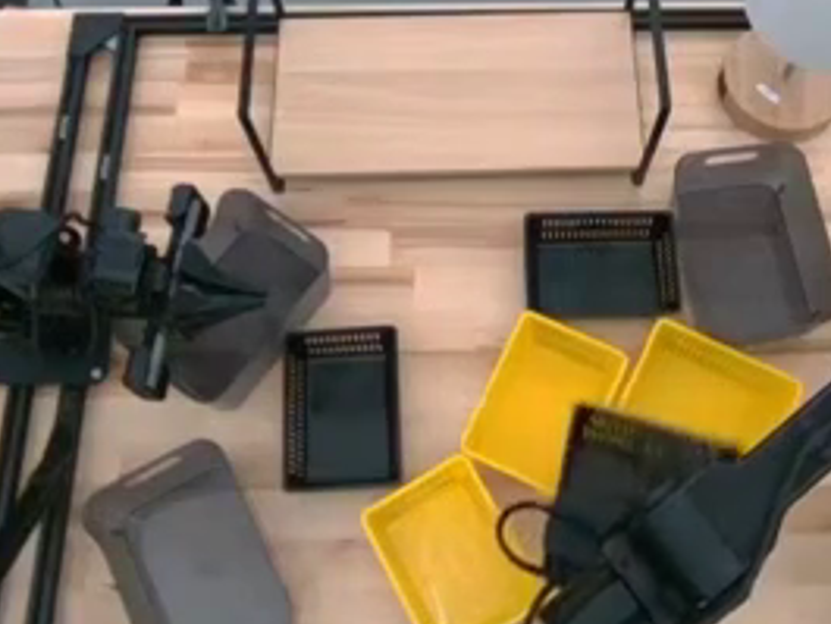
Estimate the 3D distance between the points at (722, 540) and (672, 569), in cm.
3.5
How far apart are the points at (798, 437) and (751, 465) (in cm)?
3.4
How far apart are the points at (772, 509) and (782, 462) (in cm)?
2.9
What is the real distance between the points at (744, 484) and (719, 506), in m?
0.02
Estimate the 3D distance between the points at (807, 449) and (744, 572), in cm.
8.2
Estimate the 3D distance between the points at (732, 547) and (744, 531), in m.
0.01
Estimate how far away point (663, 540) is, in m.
0.59
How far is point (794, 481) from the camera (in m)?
0.60
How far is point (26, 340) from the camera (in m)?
0.91
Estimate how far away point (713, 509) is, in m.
0.59
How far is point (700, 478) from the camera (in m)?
0.60
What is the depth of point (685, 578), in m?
0.58
